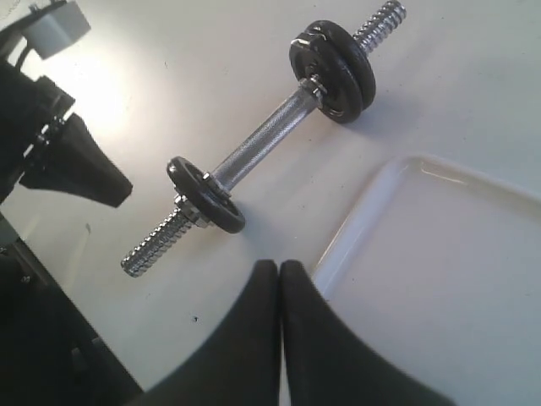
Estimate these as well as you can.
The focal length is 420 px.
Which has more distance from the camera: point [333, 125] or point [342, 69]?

Point [333, 125], by depth.

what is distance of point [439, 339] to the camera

Maybe 0.300 metres.

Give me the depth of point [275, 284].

I'd estimate 0.100 metres.

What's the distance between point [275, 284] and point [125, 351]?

0.361 metres

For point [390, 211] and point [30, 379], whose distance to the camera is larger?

The farther one is point [30, 379].

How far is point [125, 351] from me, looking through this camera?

Around 0.404 metres.

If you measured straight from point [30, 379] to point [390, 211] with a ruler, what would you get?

Roughly 0.392 metres in a straight line.

